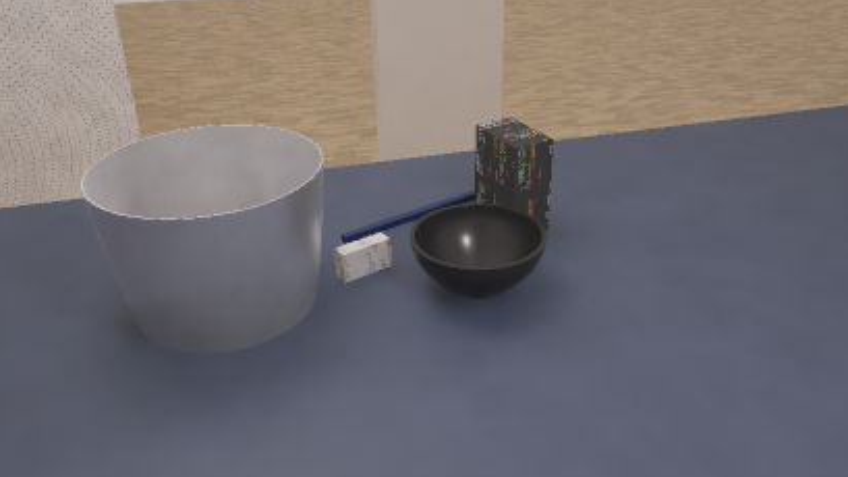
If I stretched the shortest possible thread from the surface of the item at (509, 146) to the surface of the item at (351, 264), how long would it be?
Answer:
13 cm
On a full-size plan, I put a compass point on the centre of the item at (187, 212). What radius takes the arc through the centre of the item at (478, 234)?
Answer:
23 cm
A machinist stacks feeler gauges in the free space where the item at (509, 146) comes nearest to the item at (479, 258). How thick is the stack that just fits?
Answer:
3 cm
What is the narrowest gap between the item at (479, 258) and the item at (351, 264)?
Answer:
3 cm
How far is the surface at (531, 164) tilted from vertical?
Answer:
0 degrees
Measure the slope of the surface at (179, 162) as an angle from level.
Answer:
85 degrees
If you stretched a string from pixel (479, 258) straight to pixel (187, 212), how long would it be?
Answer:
28 cm
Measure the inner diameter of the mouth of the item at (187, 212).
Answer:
19 cm
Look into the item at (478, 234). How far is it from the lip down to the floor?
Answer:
5 cm
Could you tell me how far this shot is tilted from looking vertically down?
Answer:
61 degrees
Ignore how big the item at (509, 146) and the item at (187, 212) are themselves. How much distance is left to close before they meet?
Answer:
19 cm
